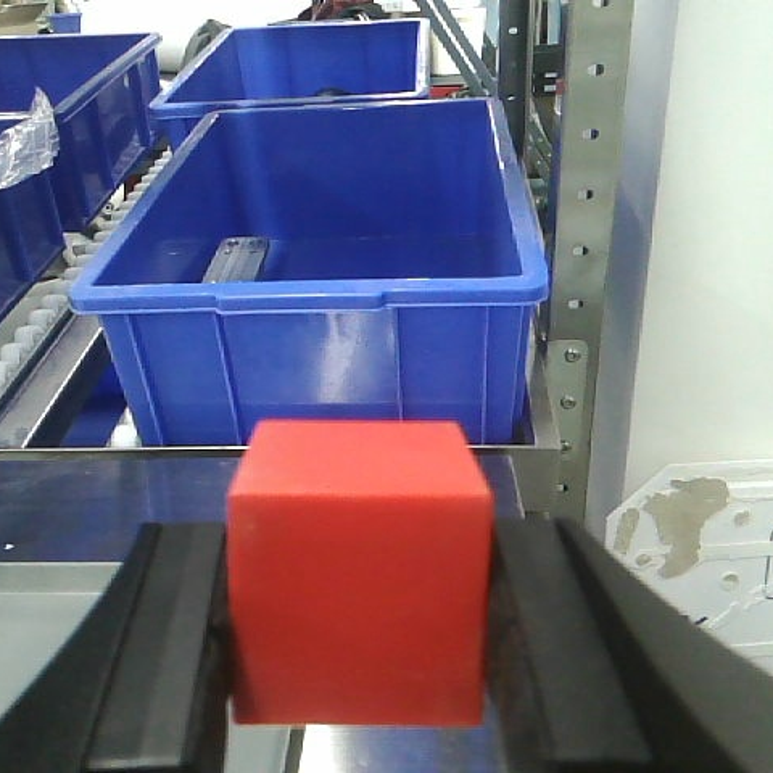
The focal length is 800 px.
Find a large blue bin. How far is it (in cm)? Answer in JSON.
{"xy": [396, 293], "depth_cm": 55.8}
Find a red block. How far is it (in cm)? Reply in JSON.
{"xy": [361, 519], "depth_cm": 9.5}
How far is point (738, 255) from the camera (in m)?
0.785
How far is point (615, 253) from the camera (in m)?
0.865
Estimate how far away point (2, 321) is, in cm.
90.7
